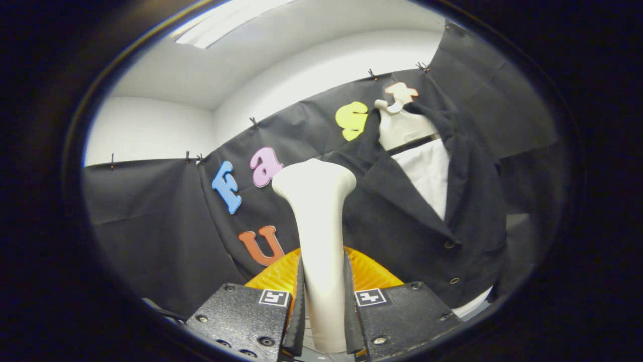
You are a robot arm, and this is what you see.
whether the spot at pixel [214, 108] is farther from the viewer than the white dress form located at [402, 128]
Yes
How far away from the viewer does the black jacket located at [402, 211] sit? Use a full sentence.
The distance from the camera to the black jacket located at [402, 211] comes out to 24.4 centimetres.
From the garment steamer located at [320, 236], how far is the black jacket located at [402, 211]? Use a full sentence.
Going straight from the garment steamer located at [320, 236] to the black jacket located at [402, 211] covers 18.2 centimetres.
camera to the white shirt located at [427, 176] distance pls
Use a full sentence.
The white shirt located at [427, 176] has a depth from the camera of 25.9 centimetres.
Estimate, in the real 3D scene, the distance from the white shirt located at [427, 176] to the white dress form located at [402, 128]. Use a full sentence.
A string stretched from the white shirt located at [427, 176] to the white dress form located at [402, 128] would measure 12.3 centimetres.
